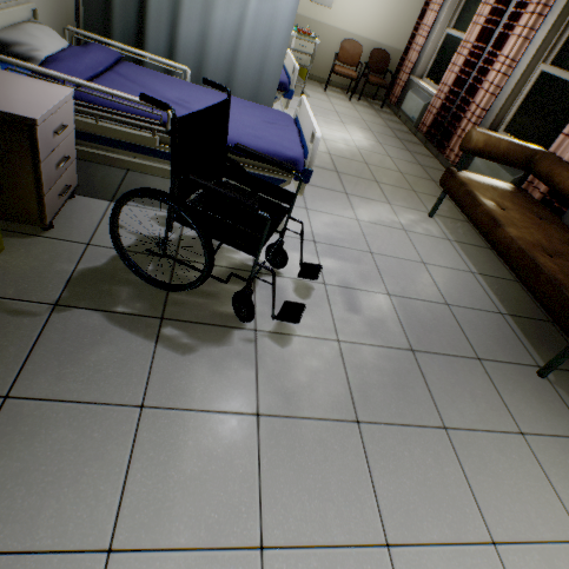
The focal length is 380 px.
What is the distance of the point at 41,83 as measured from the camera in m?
2.05

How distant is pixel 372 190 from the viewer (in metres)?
4.10

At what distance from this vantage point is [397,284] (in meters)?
2.86

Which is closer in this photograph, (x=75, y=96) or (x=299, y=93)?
(x=75, y=96)

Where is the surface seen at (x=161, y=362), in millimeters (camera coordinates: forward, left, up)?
(1804, 577, -362)

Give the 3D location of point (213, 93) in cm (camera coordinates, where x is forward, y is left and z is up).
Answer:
(299, 57, 155)

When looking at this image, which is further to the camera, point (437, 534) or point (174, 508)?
point (437, 534)

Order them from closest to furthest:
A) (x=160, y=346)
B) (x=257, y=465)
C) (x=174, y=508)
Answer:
1. (x=174, y=508)
2. (x=257, y=465)
3. (x=160, y=346)

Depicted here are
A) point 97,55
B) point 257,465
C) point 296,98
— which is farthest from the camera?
point 296,98

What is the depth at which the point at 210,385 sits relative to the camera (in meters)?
1.79

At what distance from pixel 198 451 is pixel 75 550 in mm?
475

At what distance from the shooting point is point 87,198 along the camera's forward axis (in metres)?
2.55

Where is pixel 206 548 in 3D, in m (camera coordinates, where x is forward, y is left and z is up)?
(1.33, 0.26, -0.89)

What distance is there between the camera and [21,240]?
6.90ft

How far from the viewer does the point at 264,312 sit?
7.33 ft

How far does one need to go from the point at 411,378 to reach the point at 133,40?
370 centimetres

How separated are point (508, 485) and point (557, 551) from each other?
0.28 meters

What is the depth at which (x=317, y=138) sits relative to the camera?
250cm

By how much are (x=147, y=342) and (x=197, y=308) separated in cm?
34

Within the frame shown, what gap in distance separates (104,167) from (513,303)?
11.4 ft

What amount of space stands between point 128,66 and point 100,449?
2676mm

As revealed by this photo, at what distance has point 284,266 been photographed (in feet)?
8.21
